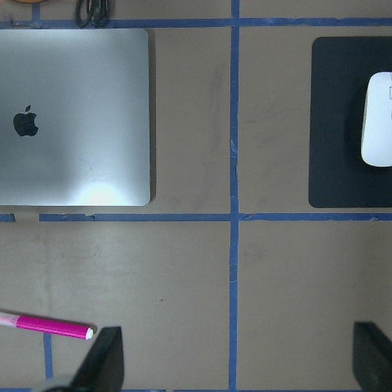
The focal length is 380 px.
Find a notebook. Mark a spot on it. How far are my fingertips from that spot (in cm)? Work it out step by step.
Where the fingertips would meet: pixel (235, 332), depth ≈ 16.0 cm
Notebook: pixel (47, 114), depth ≈ 46.1 cm
Ahead = object depth - fingertip depth = 46.1 - 16.0 = 30.1 cm
Right of the fingertips ≈ -20.6 cm
Down from the fingertips ≈ -15.6 cm
Total distance = sqrt(ahead^2 + right^2 + down^2) = sqrt(30.1^2 + (-20.6)^2 + (-15.6)^2) = 39.7 cm
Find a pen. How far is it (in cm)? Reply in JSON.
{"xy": [42, 323], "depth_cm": 49.0}
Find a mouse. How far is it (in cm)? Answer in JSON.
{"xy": [387, 119], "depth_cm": 43.9}
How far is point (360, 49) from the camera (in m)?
0.454
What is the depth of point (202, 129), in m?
0.467
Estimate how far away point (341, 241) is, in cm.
48.0
